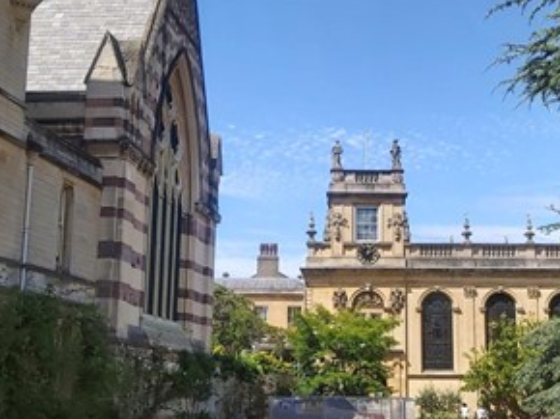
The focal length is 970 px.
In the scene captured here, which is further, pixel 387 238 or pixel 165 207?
pixel 387 238

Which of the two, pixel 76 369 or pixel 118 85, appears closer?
pixel 76 369

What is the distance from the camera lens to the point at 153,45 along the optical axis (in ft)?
97.9

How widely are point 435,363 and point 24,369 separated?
164 feet

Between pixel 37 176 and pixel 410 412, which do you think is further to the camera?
pixel 410 412

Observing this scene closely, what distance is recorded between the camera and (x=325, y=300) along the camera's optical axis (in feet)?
224

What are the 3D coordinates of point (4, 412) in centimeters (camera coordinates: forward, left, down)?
(2012, 549, 408)

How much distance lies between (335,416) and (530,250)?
35.7m

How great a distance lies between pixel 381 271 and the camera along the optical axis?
67.3m

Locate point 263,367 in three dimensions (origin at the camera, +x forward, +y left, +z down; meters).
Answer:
(48.66, 0.79, 7.92)

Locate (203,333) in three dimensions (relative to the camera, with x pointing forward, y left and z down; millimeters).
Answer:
(36275, 2786, 4576)

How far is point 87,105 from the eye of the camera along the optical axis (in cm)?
2793

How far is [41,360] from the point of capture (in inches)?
822

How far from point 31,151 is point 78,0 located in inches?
394

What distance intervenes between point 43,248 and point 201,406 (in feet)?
36.5

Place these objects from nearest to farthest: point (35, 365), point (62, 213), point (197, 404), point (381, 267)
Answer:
point (35, 365), point (62, 213), point (197, 404), point (381, 267)

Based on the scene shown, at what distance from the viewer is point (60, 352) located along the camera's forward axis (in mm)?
21520

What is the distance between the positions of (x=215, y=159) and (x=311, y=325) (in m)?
12.0

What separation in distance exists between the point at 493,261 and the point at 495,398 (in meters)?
11.7

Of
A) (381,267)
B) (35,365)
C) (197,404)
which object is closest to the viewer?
(35,365)

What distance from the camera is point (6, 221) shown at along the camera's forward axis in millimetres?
22438

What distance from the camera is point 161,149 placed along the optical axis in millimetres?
31771

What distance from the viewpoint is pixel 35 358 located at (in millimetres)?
20788
